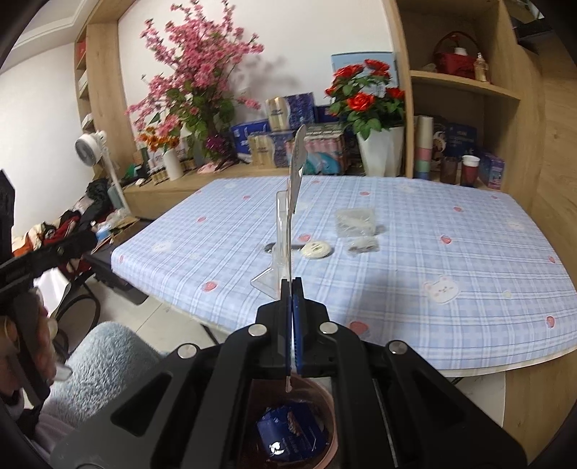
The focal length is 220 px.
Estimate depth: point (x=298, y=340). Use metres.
0.077 metres
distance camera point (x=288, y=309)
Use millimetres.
95 millimetres
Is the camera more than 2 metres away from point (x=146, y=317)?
No
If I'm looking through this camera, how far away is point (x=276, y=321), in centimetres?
8.7 centimetres
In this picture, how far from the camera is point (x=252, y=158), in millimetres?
1086 millimetres
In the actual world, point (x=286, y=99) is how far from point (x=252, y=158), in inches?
14.1 inches
